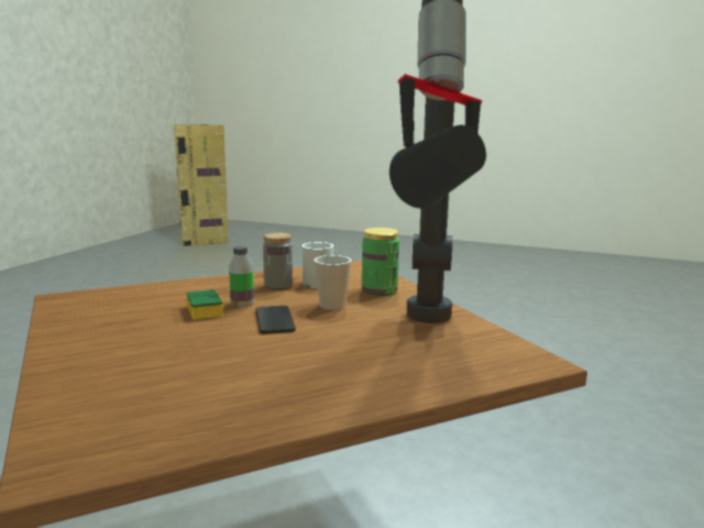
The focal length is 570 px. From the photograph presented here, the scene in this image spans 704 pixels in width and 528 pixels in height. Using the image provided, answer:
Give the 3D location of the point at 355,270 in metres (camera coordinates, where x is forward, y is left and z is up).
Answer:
(1.550, -0.010, -0.016)

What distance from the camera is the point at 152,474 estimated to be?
0.667 metres

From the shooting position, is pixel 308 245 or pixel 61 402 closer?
pixel 61 402

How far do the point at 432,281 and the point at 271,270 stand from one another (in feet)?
1.328

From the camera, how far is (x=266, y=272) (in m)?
1.358

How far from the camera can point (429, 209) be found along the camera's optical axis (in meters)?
1.111

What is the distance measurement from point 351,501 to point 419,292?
2.334 feet

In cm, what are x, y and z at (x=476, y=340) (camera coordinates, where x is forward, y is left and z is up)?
(107.8, -23.6, -14.5)

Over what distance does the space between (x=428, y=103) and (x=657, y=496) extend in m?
1.299

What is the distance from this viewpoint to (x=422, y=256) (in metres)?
1.138

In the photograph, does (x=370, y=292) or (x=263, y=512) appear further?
(x=263, y=512)

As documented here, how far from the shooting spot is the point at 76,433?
29.45 inches

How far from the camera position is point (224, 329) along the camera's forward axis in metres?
1.114

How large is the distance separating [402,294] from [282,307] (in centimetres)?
29.8

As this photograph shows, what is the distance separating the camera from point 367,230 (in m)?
1.334

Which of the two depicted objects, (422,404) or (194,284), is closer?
(422,404)

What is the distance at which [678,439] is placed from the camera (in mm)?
1872

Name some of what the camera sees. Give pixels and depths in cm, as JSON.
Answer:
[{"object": "cup", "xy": [437, 165], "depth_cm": 67.2}, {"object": "jar", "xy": [277, 261], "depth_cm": 134.2}, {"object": "sponge", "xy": [205, 304], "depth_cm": 116.0}]
